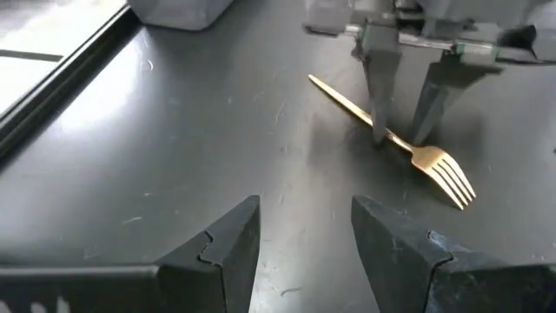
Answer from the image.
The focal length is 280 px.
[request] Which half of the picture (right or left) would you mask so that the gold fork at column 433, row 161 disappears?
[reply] right
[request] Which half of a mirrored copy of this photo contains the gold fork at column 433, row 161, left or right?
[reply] left
